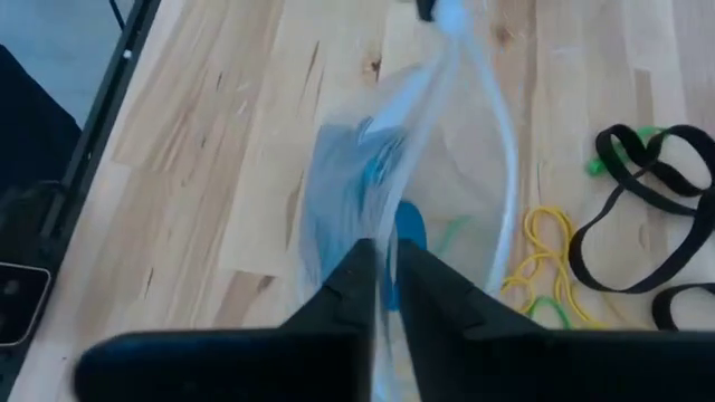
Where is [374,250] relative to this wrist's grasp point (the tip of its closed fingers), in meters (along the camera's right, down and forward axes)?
(-0.006, -0.005, -0.013)

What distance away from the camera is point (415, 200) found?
0.264 metres

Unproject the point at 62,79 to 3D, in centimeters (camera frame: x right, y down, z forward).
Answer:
(-89.3, -36.2, 108.8)

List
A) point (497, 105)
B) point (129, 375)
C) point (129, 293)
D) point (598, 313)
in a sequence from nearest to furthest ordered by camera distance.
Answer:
point (129, 375) → point (129, 293) → point (598, 313) → point (497, 105)

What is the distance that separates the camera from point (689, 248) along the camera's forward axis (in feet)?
0.820

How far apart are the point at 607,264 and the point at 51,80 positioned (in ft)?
4.703

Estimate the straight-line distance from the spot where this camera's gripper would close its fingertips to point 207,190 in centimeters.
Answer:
18.5

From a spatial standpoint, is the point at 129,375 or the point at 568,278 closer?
the point at 129,375

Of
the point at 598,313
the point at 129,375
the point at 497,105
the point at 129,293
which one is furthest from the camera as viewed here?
the point at 497,105

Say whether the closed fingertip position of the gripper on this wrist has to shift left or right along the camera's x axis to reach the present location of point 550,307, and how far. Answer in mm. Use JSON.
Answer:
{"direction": "right", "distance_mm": 123}

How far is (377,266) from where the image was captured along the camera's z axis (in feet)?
0.292

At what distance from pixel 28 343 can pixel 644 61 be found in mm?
506

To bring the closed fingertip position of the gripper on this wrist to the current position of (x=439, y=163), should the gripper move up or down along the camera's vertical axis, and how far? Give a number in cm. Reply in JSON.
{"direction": "up", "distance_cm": 4.6}

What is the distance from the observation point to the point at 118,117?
0.261 metres

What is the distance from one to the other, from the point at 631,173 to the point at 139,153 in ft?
1.219

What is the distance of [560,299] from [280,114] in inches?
9.46

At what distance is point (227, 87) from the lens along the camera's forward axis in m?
0.276

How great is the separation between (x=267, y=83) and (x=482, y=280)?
21.5 cm

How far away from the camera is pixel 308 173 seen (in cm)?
26.1

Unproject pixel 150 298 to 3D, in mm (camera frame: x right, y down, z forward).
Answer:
(-131, 63, 229)

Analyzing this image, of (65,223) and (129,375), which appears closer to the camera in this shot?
(129,375)

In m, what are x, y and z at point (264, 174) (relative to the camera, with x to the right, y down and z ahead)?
(-0.066, -0.018, 0.259)

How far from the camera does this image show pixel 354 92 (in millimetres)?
284

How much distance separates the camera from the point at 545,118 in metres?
0.292

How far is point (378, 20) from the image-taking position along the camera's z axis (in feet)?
1.003

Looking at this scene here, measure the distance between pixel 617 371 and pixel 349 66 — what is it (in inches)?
11.21
